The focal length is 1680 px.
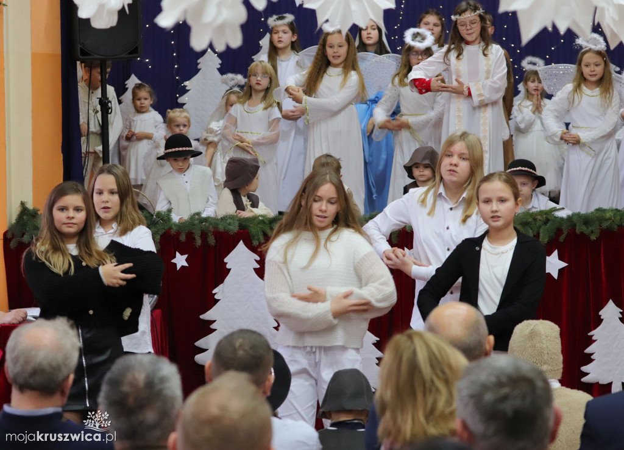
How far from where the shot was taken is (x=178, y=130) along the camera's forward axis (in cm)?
1800

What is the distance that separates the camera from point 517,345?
21.3 ft

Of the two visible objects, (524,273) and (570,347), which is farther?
(570,347)

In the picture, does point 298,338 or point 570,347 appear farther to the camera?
point 570,347

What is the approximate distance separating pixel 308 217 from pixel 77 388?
1483mm

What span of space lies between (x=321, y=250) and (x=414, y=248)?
112 cm

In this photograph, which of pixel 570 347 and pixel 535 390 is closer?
pixel 535 390

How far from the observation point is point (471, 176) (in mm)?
9055

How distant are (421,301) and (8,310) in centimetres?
382

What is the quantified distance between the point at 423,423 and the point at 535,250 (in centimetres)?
374

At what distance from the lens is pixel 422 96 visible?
635 inches

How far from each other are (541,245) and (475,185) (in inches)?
35.1

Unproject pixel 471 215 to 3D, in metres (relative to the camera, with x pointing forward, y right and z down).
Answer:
(8.98, 0.86, -0.05)

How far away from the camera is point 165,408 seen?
14.6 feet

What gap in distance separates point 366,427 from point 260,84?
1111 cm

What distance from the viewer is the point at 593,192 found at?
15.5 meters

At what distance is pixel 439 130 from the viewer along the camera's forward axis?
16187 mm

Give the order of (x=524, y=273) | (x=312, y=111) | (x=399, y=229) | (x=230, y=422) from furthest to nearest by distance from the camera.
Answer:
(x=312, y=111) → (x=399, y=229) → (x=524, y=273) → (x=230, y=422)

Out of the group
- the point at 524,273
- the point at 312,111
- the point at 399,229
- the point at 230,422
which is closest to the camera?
the point at 230,422

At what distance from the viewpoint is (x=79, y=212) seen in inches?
326

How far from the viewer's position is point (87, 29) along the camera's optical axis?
12.4 m

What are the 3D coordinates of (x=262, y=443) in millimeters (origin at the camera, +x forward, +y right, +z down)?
(3768, -110, 491)

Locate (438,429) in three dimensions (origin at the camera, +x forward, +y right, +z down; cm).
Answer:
(441, 33, 54)
